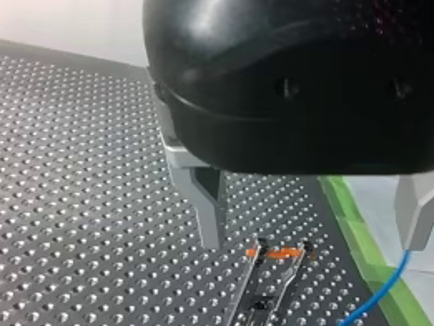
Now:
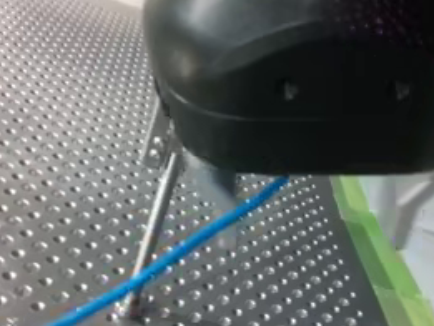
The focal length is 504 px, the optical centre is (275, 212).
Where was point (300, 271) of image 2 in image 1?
out of view
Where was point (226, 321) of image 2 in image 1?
out of view
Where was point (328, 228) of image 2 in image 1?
[354, 294]
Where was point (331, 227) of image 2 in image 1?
[356, 291]
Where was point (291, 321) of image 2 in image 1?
out of view
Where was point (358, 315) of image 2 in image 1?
out of view
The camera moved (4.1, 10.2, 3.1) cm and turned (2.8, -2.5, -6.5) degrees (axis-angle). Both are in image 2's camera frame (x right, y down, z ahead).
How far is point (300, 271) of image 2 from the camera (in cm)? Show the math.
Match in image 1: out of view, so can't triangulate
Depth ~ 40.2 cm
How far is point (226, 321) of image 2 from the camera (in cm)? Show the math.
Match in image 1: out of view, so can't triangulate
Depth ~ 33.2 cm
